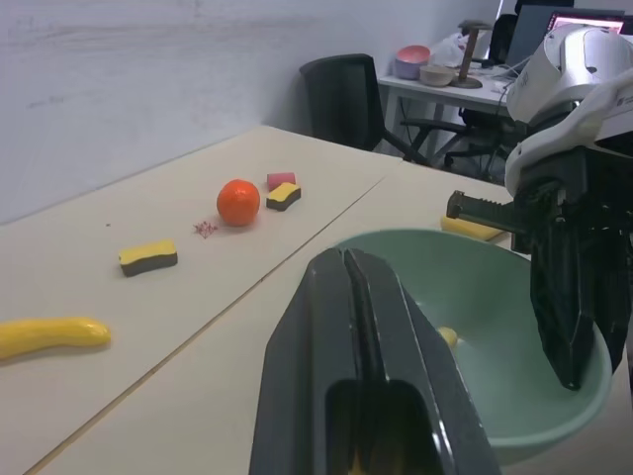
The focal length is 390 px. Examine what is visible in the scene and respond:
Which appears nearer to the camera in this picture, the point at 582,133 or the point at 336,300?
the point at 336,300

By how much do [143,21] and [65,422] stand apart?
2.064 feet

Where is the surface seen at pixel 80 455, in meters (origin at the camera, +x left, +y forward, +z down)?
(0.172, 0.280, 0.158)

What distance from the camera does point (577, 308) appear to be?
0.510 ft

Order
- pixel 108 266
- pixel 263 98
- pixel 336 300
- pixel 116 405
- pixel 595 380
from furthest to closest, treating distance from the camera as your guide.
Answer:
pixel 263 98, pixel 108 266, pixel 116 405, pixel 595 380, pixel 336 300

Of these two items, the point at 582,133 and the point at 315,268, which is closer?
the point at 315,268

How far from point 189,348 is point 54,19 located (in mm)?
515

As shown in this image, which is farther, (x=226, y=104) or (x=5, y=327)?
(x=226, y=104)

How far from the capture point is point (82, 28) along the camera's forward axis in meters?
0.575

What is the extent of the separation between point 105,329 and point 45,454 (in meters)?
0.111

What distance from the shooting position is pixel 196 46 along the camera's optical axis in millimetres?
746

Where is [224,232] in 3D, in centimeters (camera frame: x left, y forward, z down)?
(13.0, 55.2, -1.0)

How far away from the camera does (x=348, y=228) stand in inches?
22.83

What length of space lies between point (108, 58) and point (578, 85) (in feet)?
2.188

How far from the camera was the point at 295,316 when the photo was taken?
0.228 feet

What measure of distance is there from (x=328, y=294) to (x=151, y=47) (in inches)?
29.71

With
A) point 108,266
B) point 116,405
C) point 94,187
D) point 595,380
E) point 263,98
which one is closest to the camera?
point 595,380

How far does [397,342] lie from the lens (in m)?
0.062

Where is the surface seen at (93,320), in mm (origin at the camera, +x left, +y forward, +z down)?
(208, 360, 76)

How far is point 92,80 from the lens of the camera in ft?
2.004

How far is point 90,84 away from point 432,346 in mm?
714

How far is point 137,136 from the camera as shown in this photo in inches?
27.66

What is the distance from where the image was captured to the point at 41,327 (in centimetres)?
34.0
